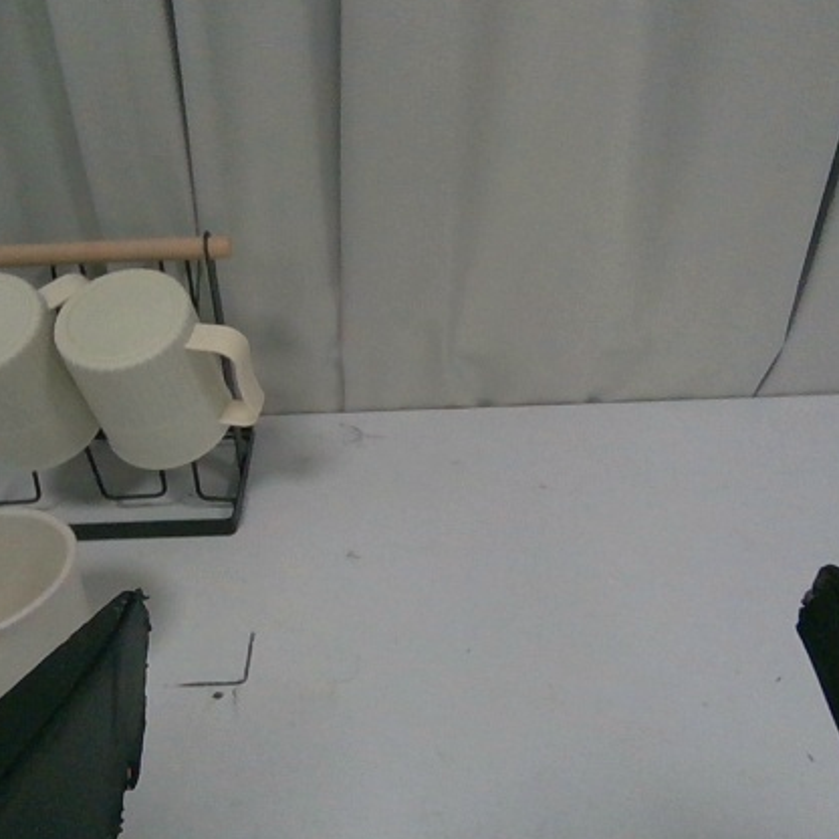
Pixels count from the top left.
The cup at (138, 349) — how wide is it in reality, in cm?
I'd estimate 8.4 cm.
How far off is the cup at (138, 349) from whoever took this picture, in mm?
It's roughly 423 mm from the lens.
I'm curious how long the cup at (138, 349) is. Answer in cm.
11.7 cm.
